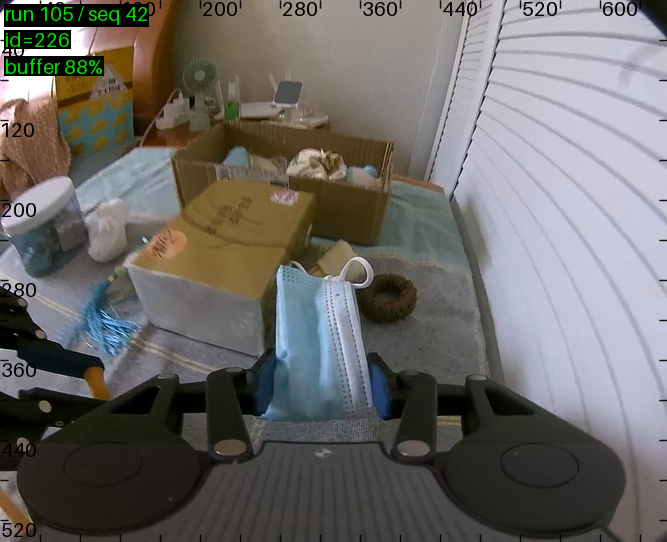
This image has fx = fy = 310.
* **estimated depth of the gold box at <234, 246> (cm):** 18.9
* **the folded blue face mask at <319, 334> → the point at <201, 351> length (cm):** 10.8
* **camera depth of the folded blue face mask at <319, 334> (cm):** 13.3
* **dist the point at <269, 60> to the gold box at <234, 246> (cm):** 90.7
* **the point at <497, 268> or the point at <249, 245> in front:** point at <249, 245>
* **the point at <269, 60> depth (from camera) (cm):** 77.4
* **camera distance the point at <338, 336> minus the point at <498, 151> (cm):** -16.7
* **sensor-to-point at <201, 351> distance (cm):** 19.9
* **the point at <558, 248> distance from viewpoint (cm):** 17.4
